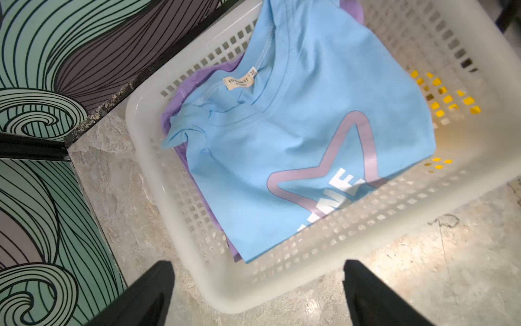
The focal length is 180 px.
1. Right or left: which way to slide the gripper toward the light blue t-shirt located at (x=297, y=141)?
Right
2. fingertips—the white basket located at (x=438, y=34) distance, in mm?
271 millimeters
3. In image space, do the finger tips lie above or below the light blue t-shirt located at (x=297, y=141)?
Below
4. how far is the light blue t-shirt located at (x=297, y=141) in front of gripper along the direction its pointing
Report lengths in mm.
148 millimeters
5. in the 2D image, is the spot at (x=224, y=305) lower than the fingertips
Yes
